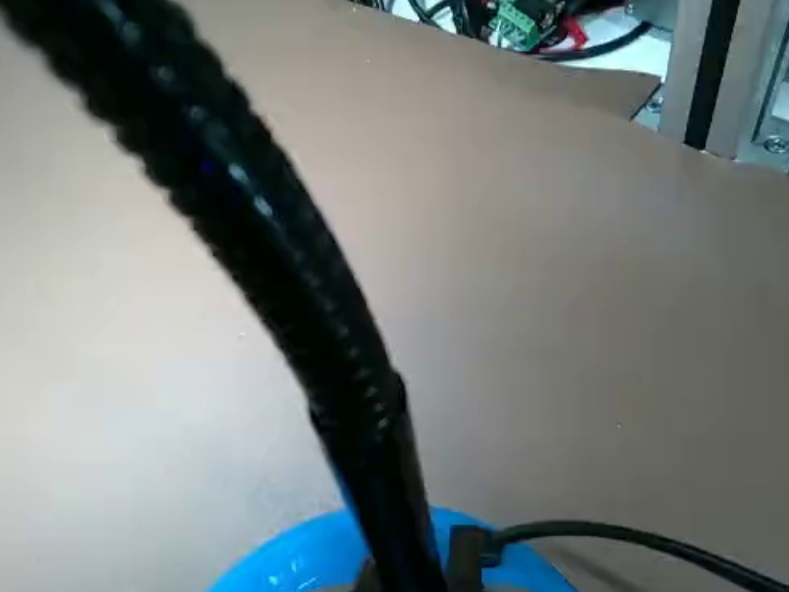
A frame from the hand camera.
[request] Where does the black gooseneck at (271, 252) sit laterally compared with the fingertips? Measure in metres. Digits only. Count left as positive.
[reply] 0.008
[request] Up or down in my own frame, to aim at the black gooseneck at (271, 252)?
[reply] up
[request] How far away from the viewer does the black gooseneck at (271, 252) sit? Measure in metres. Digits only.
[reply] 0.054
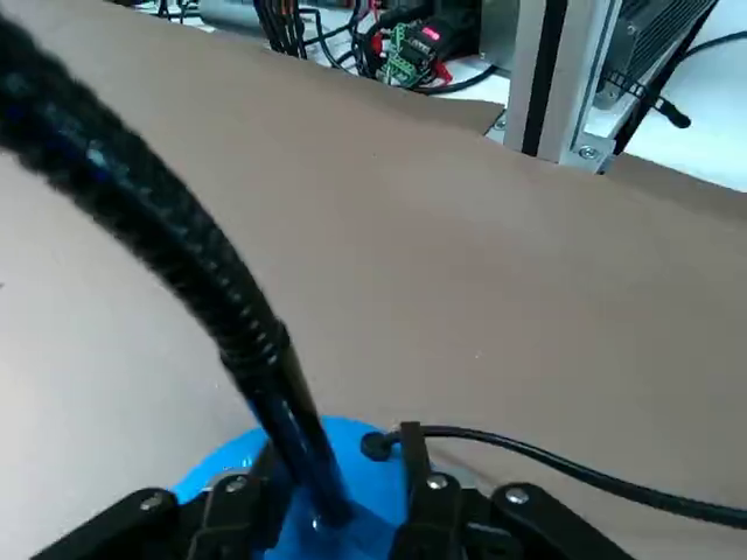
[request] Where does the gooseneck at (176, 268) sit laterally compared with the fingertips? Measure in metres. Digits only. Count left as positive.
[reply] 0.015
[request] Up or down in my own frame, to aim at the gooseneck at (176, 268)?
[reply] up
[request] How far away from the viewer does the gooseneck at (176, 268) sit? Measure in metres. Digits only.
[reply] 0.054
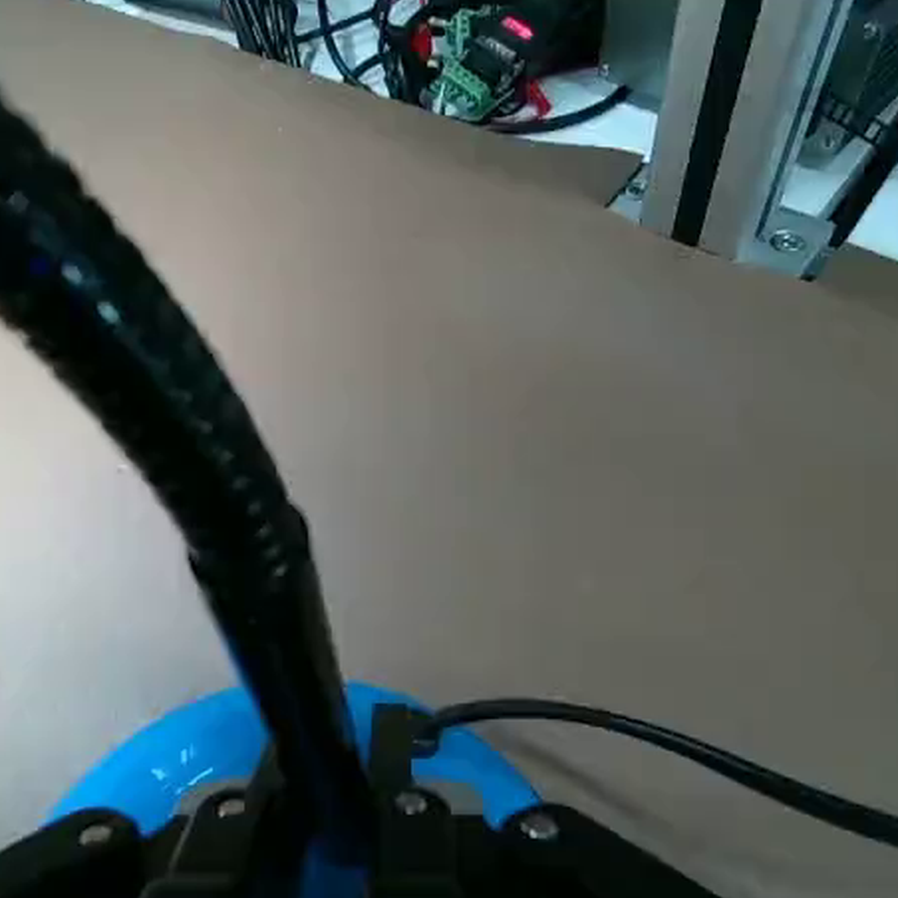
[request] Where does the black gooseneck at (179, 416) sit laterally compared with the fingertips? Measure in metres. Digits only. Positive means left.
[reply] 0.006
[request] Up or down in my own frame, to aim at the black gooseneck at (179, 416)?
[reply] up
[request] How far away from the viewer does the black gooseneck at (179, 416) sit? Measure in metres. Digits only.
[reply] 0.055
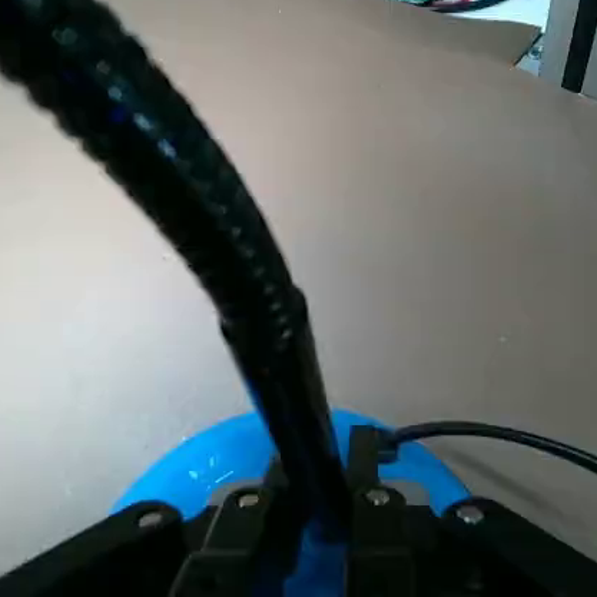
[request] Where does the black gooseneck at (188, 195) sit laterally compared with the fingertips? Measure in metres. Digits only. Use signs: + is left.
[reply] 0.008
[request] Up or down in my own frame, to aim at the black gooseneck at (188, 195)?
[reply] up
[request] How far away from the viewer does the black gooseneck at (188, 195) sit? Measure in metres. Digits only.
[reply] 0.053
